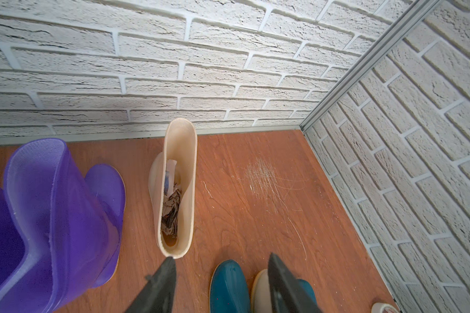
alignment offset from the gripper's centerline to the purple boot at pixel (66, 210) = 0.158 meters to the left / 0.032 meters down
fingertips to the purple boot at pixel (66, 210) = 0.177 meters
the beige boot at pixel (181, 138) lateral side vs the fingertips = Left
